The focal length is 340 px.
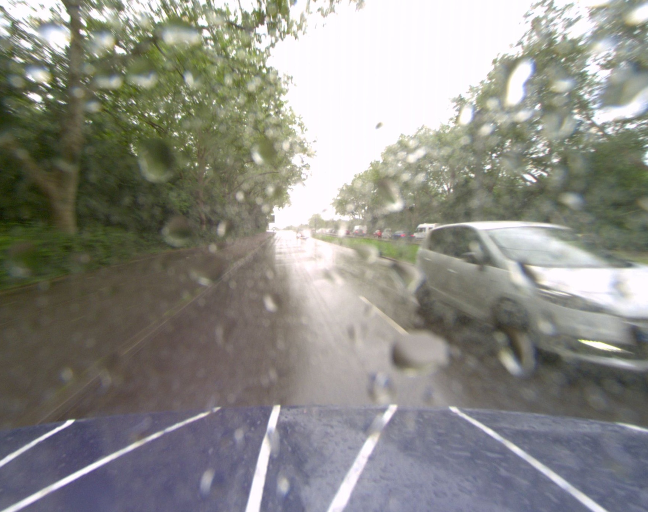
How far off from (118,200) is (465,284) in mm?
17332

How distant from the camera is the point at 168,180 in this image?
22.5 meters

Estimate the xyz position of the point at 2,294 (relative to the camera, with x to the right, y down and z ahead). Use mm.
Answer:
(-7146, 856, 6760)

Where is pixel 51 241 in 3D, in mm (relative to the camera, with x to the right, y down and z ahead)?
(-7838, -383, 8842)

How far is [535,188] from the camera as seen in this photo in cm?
4146

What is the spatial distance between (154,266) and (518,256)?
39.9ft

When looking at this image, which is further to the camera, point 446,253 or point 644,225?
point 644,225

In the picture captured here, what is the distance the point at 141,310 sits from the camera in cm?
641

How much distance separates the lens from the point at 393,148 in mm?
55612

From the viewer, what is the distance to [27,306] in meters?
6.16

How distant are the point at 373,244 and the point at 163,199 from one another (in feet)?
44.7

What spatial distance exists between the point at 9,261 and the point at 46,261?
1.17m

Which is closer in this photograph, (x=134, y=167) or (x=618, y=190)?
(x=134, y=167)

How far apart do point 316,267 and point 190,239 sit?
587 inches

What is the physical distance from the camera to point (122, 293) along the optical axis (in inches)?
307

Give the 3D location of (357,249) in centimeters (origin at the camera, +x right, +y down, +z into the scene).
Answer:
(211, -51, 2443)

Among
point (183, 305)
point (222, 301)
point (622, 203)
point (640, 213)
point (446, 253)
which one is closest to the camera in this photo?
point (446, 253)

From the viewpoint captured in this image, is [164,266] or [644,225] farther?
[644,225]

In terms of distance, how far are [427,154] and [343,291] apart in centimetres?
4515

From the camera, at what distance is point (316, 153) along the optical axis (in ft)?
131

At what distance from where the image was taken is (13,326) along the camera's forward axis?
4.99 metres

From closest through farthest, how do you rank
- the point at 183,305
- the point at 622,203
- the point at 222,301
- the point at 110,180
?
1. the point at 183,305
2. the point at 222,301
3. the point at 110,180
4. the point at 622,203

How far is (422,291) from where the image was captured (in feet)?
22.6
